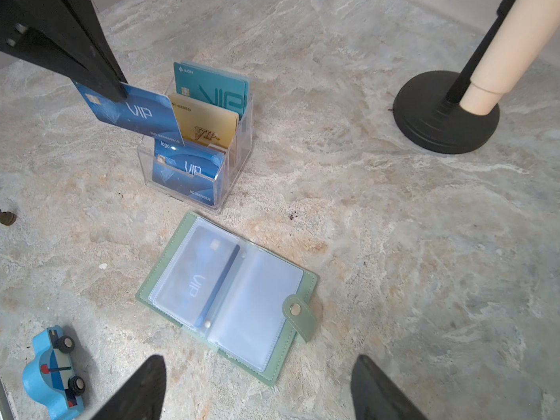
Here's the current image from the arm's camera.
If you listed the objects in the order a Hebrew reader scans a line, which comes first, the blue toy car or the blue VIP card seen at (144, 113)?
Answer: the blue VIP card
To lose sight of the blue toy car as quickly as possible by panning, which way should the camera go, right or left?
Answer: right
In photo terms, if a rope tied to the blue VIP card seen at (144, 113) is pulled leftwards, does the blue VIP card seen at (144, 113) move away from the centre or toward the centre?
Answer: away from the centre
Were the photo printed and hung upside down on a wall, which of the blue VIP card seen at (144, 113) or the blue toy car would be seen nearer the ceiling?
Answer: the blue toy car
